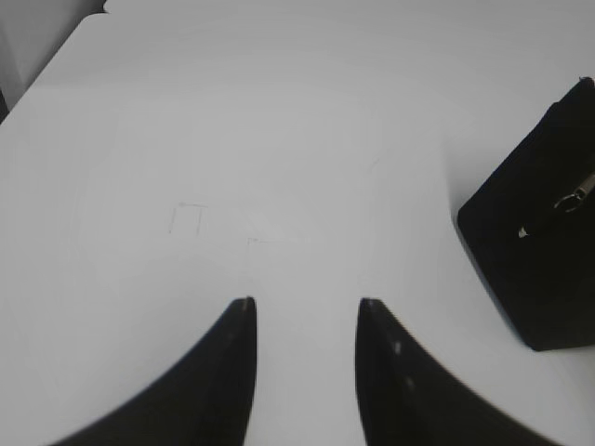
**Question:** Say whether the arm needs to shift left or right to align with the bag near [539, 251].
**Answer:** Right

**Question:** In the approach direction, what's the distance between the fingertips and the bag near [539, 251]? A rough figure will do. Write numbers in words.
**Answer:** Seventeen centimetres

